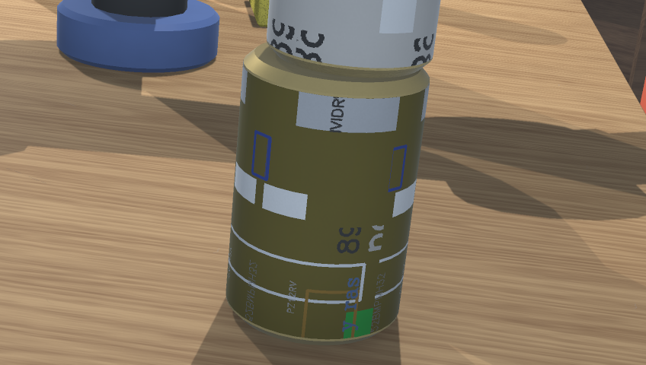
Prompt: Given the spot at (292, 207) and the spot at (467, 1), return the one closer to the camera.
Response: Should be the spot at (292, 207).

Prompt: Compute the depth of the can near (322, 199) in camera coordinates.
Response: About 16.9 inches from the camera.

Prompt: Distance of the spot at (369, 55) relative to the can near (322, 199)?
Response: Around 2.3 inches.

